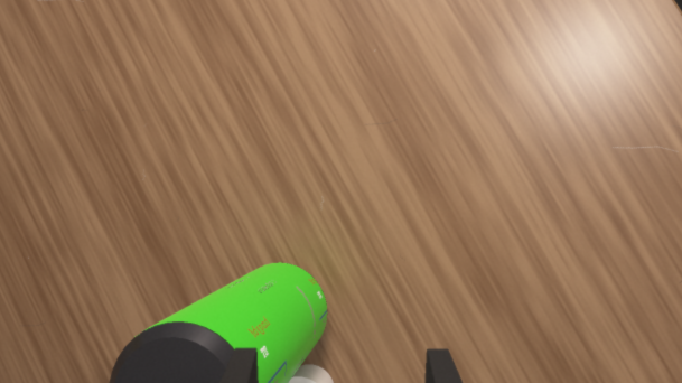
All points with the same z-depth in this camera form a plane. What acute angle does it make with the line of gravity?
80°
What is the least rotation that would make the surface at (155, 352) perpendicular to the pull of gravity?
0°
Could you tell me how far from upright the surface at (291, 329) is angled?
0°
